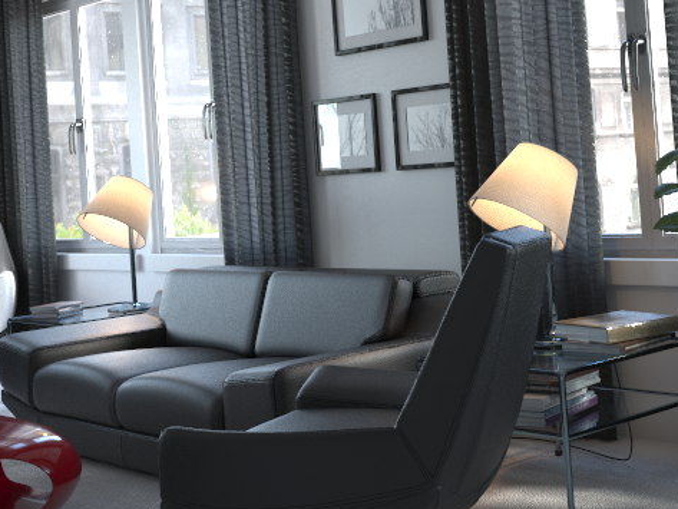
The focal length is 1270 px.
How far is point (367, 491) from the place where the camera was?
2.77 meters

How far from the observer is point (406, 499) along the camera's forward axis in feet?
9.10

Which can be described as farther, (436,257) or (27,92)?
(27,92)

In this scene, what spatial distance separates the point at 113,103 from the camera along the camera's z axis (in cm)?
712

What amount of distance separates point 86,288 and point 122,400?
3.13m

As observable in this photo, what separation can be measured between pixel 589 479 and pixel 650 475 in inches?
7.1

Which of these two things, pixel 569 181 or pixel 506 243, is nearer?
pixel 506 243

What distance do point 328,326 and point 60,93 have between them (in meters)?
3.75

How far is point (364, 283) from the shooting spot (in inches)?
170

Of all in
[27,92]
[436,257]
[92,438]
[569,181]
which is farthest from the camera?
[27,92]

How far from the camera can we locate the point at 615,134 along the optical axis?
4.33m

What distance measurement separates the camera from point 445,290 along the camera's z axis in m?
4.34

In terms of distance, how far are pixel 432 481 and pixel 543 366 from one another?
2.67 ft

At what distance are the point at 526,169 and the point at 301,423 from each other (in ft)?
3.49

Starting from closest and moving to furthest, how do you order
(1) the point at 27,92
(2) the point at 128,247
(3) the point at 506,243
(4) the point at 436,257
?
(3) the point at 506,243 → (4) the point at 436,257 → (2) the point at 128,247 → (1) the point at 27,92

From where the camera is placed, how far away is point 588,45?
438 cm

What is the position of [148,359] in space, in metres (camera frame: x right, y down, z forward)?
(-0.67, 0.36, 4.67)

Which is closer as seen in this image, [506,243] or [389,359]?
[506,243]

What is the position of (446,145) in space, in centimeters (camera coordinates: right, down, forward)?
(42, -42, 491)

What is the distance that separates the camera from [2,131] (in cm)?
788

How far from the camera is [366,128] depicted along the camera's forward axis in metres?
5.29

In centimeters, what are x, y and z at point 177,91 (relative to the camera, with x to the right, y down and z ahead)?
(-83, -84, 659)

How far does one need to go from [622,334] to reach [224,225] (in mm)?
2794
